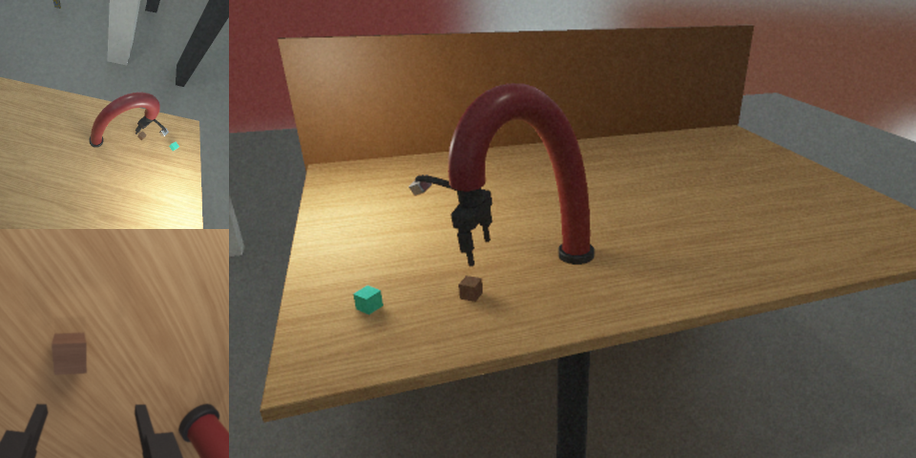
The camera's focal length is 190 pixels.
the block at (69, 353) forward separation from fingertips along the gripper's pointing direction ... 0.060 meters
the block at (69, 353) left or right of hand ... left
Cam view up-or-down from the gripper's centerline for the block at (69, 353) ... up
